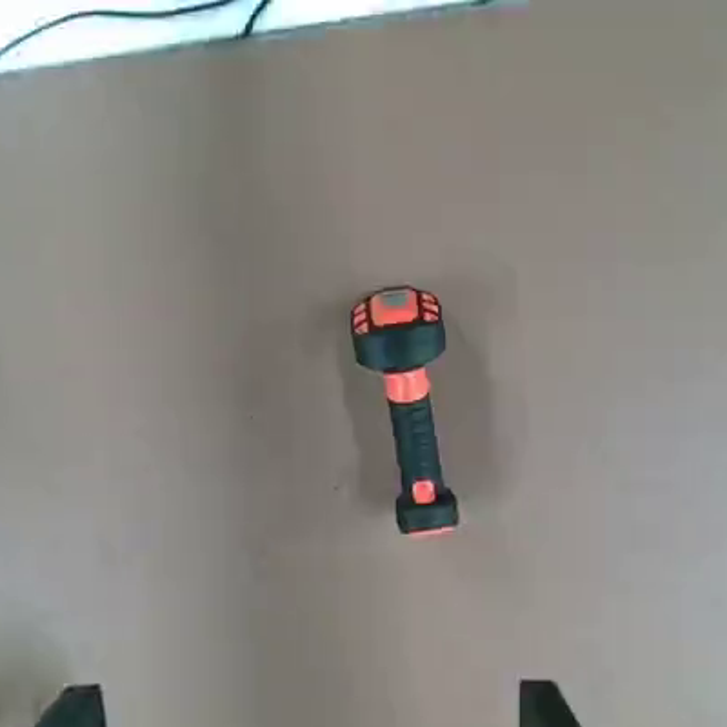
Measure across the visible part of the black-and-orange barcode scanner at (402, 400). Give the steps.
Actual span ≈ 18.8 cm
Endpoints: (394, 287), (412, 534)
Apparent span = √((412 − 394)² + (534 − 287)²) = 248 px
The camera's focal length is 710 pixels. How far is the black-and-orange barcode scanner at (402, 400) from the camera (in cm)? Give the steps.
Distance = focal length × actual span ÷ apparent span = 710 × 18.8 ÷ 248 = 53.8 cm
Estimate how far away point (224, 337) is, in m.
0.595
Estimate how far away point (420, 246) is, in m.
0.577
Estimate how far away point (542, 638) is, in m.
0.595
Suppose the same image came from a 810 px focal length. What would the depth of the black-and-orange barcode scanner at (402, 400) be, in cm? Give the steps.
Distance = focal length × actual span ÷ apparent span = 810 × 18.8 ÷ 248 = 61.4 cm
